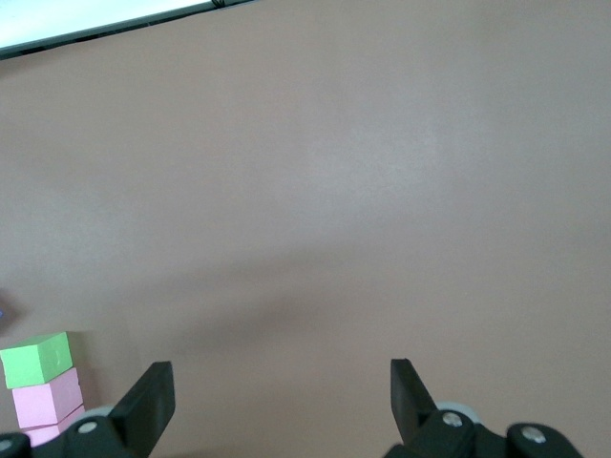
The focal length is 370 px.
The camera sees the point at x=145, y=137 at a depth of 0.580 meters.
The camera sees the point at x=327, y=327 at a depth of 0.583 meters.
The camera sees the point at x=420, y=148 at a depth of 0.558 meters.
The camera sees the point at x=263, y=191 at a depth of 0.575 meters.
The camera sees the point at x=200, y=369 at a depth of 0.598 meters.
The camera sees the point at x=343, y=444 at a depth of 0.592 meters.
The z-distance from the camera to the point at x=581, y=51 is 0.536 meters.
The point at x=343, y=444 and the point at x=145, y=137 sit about 0.583 meters from each other.
